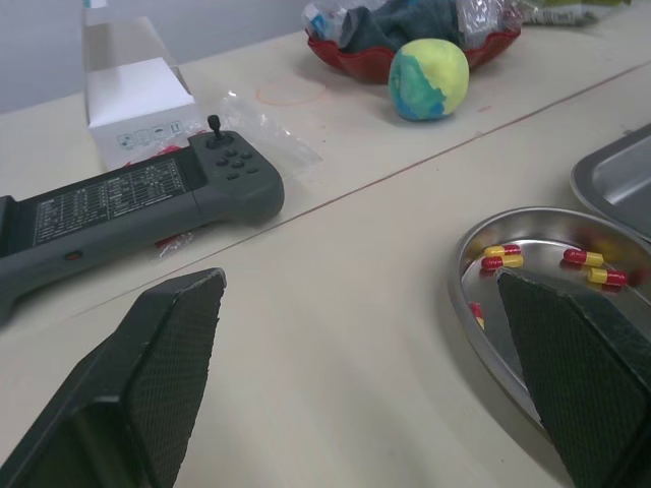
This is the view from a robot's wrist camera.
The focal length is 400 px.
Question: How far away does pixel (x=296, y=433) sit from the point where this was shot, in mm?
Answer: 168

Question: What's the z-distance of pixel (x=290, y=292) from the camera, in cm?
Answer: 22.9

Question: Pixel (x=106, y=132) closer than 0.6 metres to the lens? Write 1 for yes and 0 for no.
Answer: 1

